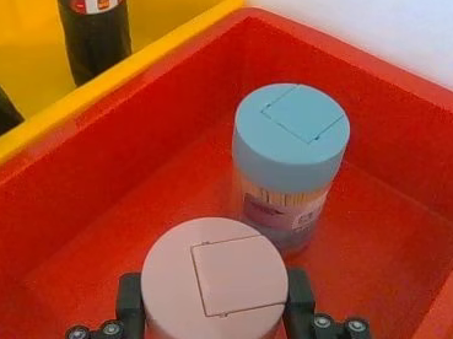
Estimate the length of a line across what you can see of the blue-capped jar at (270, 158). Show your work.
Actual size ~ 4.5 cm
Edge pixels: (234, 144), (330, 183)
Size in the image = sqrt((330 - 234)**2 + (183 - 144)**2) = 104 px
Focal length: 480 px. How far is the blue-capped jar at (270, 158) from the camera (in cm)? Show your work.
Distance = focal length * actual size / size in the image = 480 * 4.5 / 104 = 20.8 cm
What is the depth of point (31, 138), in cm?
21.4
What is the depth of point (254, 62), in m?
0.296
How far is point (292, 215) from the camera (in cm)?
22.0
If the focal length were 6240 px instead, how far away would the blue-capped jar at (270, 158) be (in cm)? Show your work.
Distance = focal length * actual size / size in the image = 6240 * 4.5 / 104 = 270.0 cm
